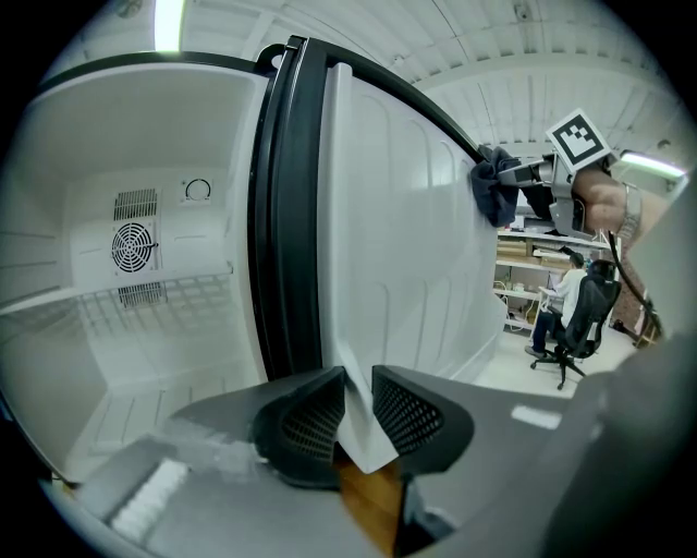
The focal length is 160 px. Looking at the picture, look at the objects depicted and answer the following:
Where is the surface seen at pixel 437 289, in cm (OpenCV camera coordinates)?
(10.3, 0.7, 19.2)

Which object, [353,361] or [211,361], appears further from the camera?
[211,361]

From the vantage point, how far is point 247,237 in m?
0.117

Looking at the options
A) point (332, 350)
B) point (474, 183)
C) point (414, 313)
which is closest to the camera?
point (332, 350)

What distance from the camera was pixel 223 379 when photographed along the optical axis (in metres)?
0.230

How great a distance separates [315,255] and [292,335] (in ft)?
0.182

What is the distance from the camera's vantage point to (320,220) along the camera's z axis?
0.098 meters

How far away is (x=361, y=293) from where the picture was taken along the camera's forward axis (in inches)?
5.33

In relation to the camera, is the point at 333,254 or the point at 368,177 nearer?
the point at 333,254

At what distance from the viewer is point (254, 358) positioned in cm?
13.5

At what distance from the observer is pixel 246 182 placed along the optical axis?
108mm

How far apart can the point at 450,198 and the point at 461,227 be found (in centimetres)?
4.5

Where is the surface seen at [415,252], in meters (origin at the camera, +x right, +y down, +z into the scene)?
(0.062, -0.033, 0.161)

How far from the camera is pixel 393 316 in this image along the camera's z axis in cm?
16.0

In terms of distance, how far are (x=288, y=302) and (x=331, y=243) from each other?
46mm

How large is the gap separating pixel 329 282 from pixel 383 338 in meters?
0.091

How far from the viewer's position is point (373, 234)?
132mm
